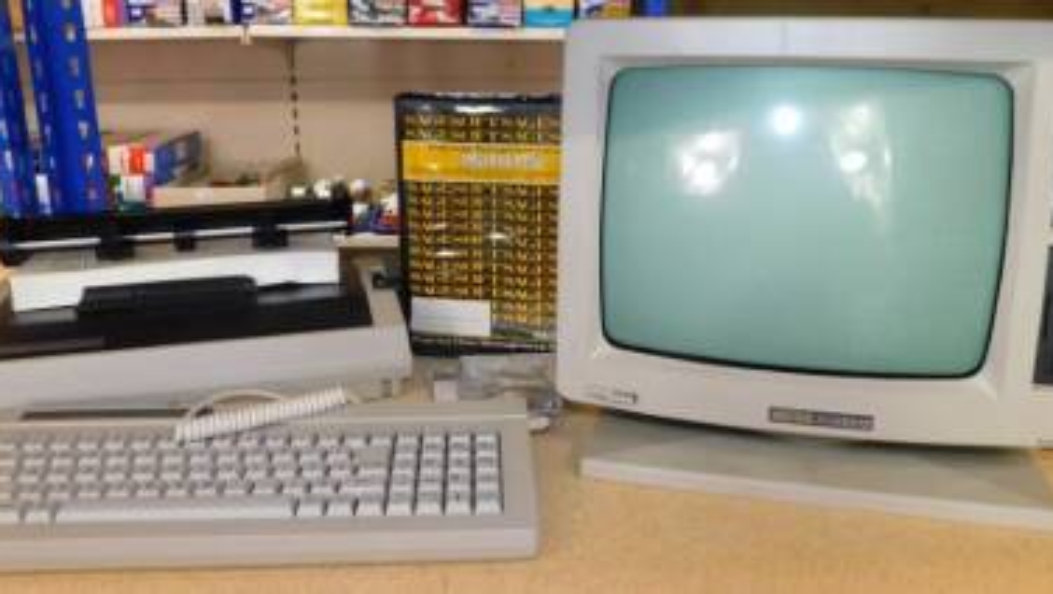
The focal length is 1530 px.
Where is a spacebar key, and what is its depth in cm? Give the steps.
Pixel: (172, 511)
Endpoints: (57, 514), (292, 508)
Size in pixels = √((292 − 57)² + (514 − 508)²) = 235 px
Real size ≈ 15.6 cm
Distance from the camera = focal length × real size / size in pixels = 1530 × 15.6 / 235 = 101.6 cm
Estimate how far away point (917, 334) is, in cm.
109.6
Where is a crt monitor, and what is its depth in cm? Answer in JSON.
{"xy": [855, 222], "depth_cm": 107.9}
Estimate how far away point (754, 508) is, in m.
1.08
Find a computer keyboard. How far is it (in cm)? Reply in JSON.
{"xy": [231, 491], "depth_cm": 103.7}
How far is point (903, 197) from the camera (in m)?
1.07
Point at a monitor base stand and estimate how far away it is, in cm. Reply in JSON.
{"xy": [827, 474], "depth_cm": 110.2}
